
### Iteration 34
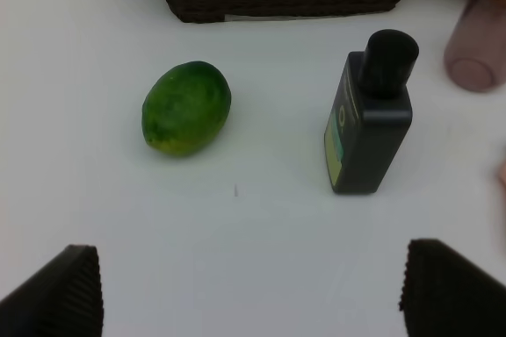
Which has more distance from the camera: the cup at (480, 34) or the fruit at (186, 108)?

the cup


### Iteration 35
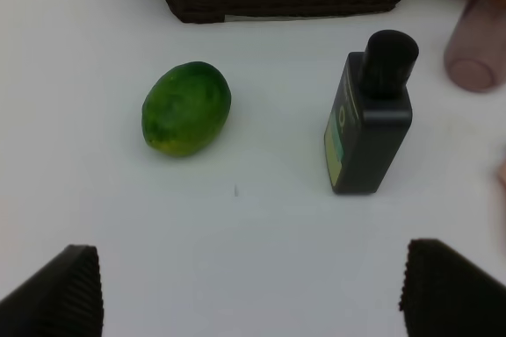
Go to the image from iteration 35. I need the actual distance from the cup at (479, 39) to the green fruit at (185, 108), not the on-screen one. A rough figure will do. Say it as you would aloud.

ten inches

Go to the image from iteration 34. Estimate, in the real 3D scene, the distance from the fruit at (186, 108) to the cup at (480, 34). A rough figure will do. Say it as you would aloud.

ten inches

